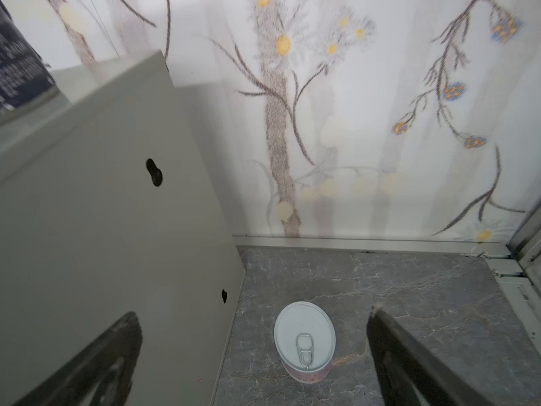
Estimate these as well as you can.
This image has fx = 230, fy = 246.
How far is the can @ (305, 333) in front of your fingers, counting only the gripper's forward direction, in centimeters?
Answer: 12.3 cm.
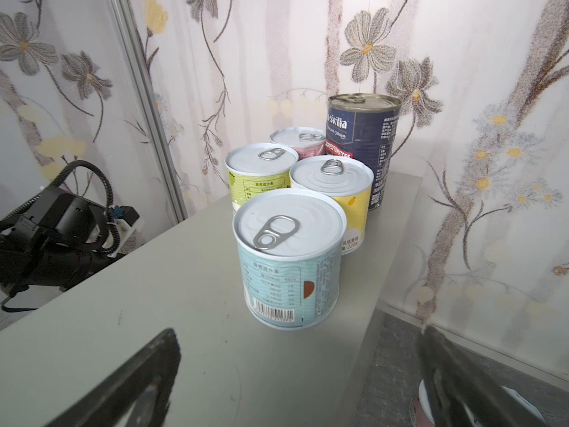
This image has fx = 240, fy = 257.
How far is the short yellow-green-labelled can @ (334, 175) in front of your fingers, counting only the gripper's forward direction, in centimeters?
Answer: 14.5 cm.
